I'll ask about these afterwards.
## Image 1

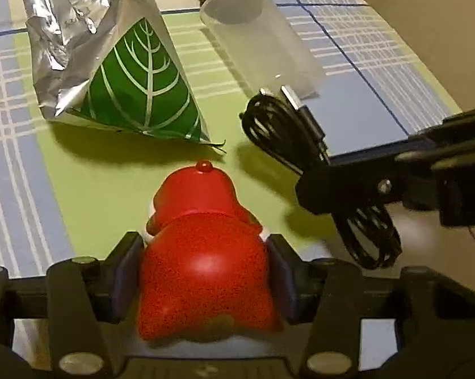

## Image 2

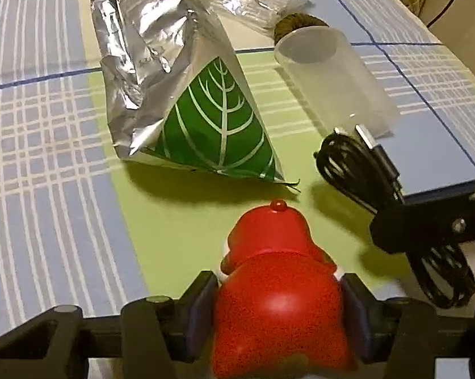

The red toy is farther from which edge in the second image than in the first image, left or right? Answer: Left.
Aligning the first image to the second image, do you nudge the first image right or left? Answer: Right.
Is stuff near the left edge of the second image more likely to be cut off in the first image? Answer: Yes.
